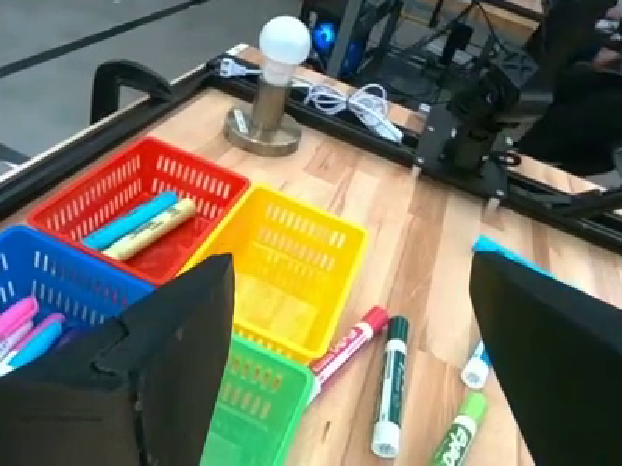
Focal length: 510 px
move to the green basket at (265, 388) in tool frame:
1.6 inches to the left, 6.9 inches down, 6.4 inches forward
forward reach from the jaw tips to the red basket at (150, 169):
14.1 inches
fingers-to-pink marker at (373, 323) vertical offset, tool frame:
7.5 inches down
the pink marker at (373, 323) lateral side relative to the gripper:
Right
